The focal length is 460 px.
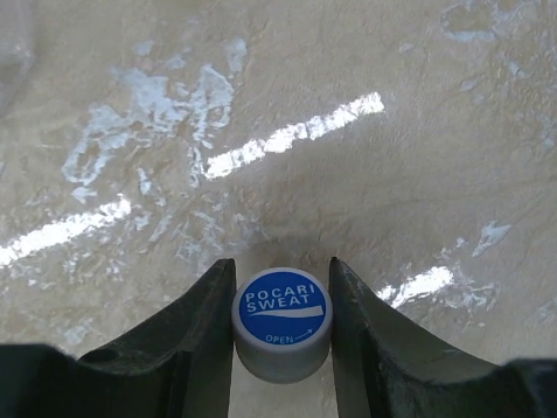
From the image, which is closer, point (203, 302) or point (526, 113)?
point (203, 302)

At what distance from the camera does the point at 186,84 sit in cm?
16.0

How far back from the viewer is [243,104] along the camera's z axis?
0.16 metres

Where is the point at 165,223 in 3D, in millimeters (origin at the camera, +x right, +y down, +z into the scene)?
(-40, 5, 164)

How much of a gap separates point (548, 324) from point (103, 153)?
0.17 meters

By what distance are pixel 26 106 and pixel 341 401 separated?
0.474 feet

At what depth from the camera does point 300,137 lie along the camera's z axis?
15.9 cm

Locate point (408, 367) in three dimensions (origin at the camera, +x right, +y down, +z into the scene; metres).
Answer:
(0.019, 0.023, 0.067)

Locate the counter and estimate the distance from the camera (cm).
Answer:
[465, 105], 15.5 cm

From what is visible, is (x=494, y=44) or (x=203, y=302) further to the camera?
(x=494, y=44)

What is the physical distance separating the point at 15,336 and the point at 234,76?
0.13 metres

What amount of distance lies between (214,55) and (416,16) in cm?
7.0

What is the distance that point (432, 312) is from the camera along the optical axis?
0.16 meters

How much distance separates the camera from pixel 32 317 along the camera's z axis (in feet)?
0.56

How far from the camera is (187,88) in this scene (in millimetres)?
160

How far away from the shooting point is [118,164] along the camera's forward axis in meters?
0.16

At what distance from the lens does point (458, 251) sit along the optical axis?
15.9cm
